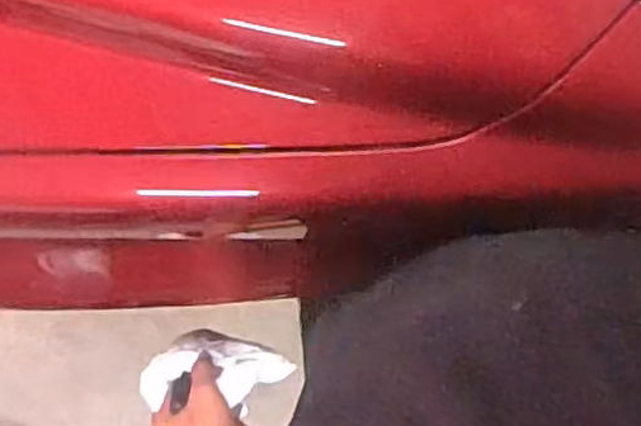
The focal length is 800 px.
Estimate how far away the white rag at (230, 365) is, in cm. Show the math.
Edge pixels: (141, 371), (295, 371)
Actual size ≈ 15.5 cm
Size in pixels = 295 - 141 = 154 px
Distance from the camera = focal length · actual size / size in pixels = 800 · 15.5 / 154 = 80.5 cm
